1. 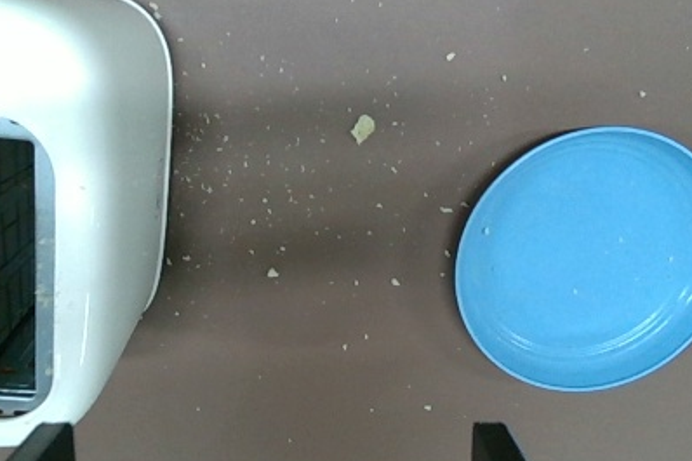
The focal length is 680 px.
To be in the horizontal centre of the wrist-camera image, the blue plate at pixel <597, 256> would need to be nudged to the left.
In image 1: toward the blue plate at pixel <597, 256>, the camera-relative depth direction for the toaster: farther
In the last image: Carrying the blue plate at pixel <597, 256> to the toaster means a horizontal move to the left in the frame.
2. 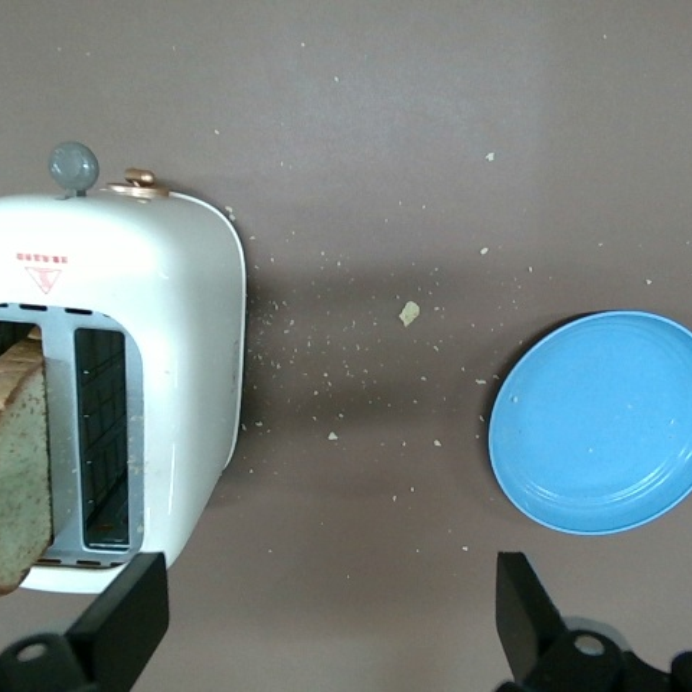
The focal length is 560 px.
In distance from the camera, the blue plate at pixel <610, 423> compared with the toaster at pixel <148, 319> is farther.
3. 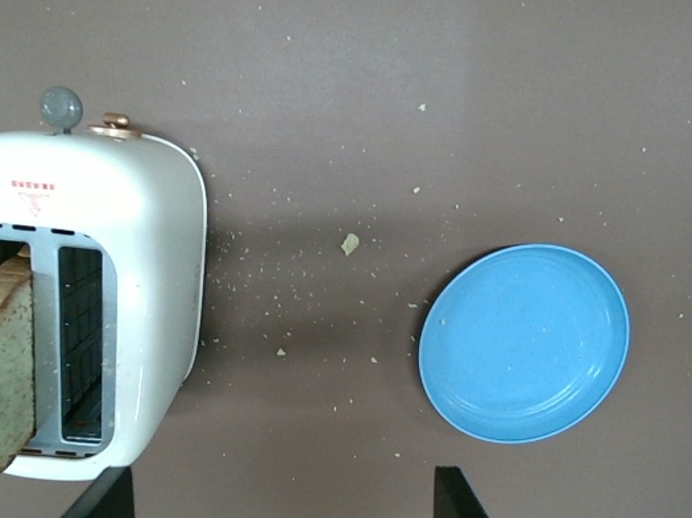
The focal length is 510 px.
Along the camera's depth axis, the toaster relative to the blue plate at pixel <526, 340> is closer.
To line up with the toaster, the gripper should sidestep left.
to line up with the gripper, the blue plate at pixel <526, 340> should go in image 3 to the left.
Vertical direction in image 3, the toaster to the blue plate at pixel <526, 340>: down.
